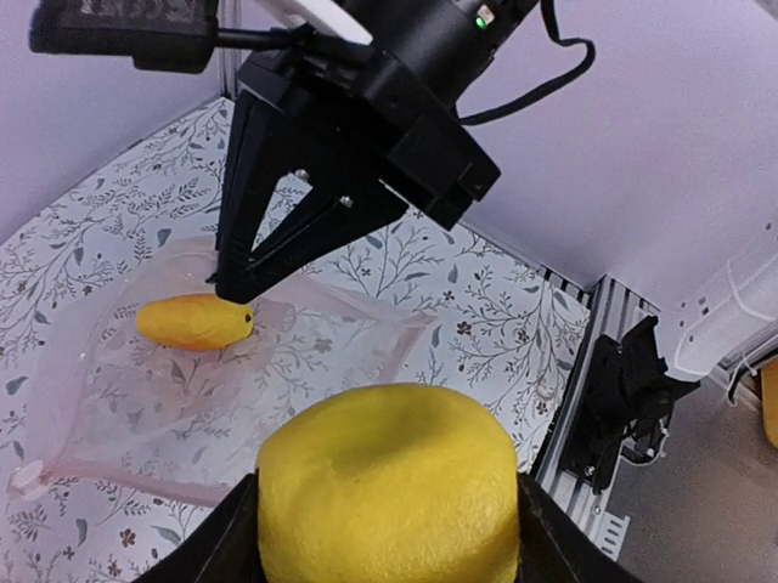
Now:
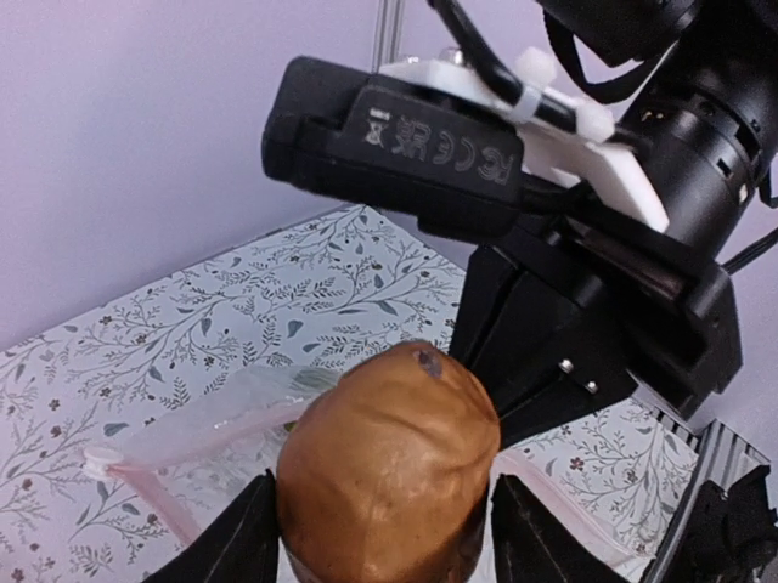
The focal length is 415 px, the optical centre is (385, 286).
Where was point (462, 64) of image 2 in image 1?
moved
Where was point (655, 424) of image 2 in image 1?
[542, 282]
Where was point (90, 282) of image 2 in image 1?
out of view
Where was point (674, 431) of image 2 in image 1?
[563, 289]
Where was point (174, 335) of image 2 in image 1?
[51, 274]
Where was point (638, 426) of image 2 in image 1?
[524, 286]
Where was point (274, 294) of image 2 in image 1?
[140, 207]
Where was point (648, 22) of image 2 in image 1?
moved
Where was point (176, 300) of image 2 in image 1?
[48, 237]
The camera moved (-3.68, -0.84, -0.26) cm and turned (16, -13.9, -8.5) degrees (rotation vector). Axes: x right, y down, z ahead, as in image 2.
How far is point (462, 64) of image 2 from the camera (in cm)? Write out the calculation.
In image 1: it moved, so can't triangulate
Depth by eye ≈ 6.4 cm
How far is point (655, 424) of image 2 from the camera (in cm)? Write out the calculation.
In image 1: (542, 282)
Lens distortion: too large to triangulate
Depth by eye ≈ 44.8 cm
